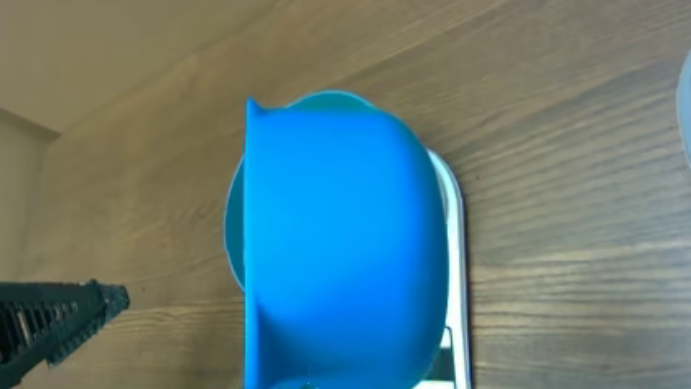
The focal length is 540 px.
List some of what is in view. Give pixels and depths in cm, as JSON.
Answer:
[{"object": "small blue scoop", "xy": [341, 248], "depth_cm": 9.9}]

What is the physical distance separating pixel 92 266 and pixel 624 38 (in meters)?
0.703

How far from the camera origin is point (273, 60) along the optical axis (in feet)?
2.086

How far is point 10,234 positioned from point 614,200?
3.222ft

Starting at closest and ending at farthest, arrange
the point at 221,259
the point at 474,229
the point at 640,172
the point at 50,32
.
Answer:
1. the point at 640,172
2. the point at 474,229
3. the point at 221,259
4. the point at 50,32

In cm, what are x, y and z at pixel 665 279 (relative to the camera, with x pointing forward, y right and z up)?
(33.9, 18.6, -5.1)

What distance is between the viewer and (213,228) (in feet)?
1.992

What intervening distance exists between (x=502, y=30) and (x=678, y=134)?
15.8cm

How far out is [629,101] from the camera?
15.15 inches

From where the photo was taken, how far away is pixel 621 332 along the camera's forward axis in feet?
1.121

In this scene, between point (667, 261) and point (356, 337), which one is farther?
point (667, 261)

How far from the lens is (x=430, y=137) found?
47.0cm

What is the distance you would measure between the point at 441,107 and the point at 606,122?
0.420 ft

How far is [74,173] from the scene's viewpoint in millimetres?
893

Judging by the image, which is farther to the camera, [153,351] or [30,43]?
[30,43]

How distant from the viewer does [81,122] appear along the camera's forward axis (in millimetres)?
941

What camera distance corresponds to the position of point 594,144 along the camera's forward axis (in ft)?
1.273

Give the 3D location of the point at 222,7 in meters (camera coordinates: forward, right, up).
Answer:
(0.683, -0.158, 0.239)
